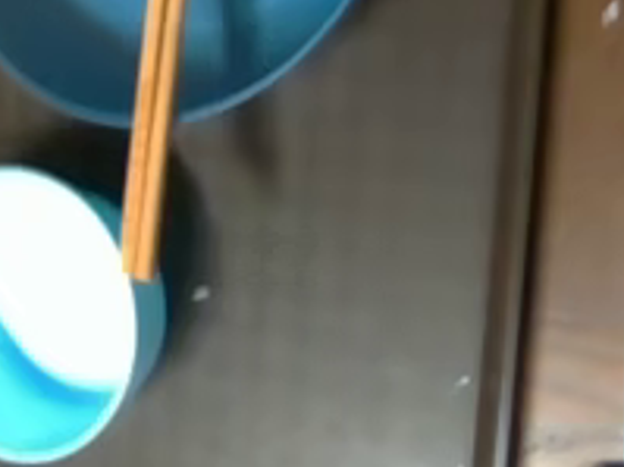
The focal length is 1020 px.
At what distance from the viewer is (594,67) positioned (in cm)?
36.4

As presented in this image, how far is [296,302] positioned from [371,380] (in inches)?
1.68

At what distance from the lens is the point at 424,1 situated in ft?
1.258

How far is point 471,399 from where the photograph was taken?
38.8cm

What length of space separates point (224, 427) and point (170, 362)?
0.118ft

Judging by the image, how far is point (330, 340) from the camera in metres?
0.407

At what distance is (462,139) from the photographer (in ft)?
1.254

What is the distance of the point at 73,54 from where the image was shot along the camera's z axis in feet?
1.367

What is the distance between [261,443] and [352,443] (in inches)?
1.56

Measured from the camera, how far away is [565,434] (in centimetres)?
37.9

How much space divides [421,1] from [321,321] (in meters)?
0.130

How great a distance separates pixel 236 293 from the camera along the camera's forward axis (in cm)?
42.1

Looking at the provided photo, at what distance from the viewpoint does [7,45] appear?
40.5 centimetres

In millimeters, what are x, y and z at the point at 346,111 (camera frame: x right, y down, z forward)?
(12, -48, 398)

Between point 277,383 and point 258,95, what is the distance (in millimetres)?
117

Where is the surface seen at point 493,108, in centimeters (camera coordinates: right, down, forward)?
(6.5, -4.6, 37.7)

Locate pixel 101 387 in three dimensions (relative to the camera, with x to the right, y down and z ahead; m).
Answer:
(-0.094, 0.068, 0.447)
